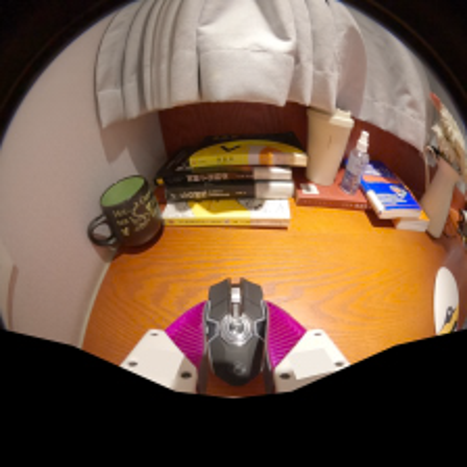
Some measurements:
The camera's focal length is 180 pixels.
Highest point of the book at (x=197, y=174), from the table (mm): 76
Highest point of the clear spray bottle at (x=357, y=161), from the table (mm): 153
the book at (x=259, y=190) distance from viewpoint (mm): 287
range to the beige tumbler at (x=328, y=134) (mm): 250
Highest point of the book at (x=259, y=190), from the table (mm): 57
